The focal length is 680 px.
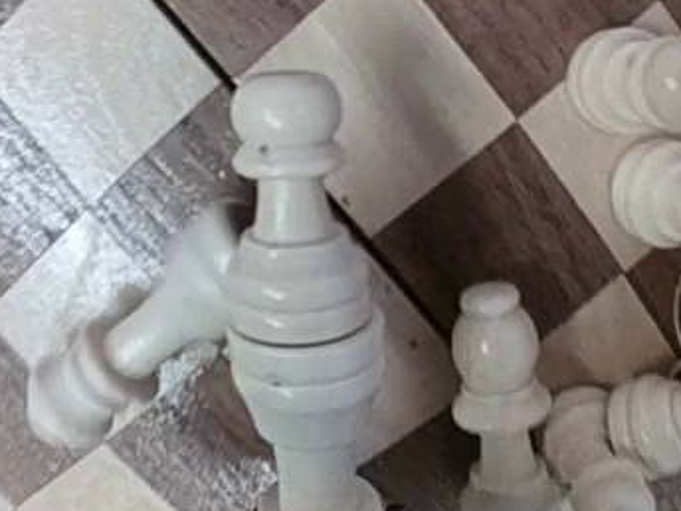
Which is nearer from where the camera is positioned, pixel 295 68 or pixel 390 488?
pixel 295 68

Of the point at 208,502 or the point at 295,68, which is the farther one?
the point at 208,502

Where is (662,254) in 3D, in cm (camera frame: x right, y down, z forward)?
(5.2, 0.0, 10.1)

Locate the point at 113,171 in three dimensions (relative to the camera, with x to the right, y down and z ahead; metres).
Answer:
(-0.034, -0.012, 0.098)

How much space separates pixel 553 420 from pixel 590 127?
4.6 cm

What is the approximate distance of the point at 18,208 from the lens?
0.100 m

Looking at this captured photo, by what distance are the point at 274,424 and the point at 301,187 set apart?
0.088ft

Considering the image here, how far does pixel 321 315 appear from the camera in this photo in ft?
0.227

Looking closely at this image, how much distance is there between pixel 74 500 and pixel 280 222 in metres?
0.082

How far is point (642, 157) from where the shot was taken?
9.1 cm

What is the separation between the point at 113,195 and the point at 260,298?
0.137 ft

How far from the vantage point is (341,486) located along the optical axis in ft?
0.258

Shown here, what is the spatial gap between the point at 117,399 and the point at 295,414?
0.123 feet

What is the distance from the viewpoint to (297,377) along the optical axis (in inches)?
2.76

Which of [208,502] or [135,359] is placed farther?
[208,502]

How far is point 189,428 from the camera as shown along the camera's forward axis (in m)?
0.111

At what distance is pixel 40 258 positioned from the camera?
10.2 centimetres

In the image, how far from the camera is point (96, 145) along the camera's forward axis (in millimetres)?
97

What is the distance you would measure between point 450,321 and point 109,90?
62 millimetres

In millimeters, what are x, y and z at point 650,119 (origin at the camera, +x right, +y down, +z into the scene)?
(38, -16, 76)

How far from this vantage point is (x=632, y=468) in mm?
88
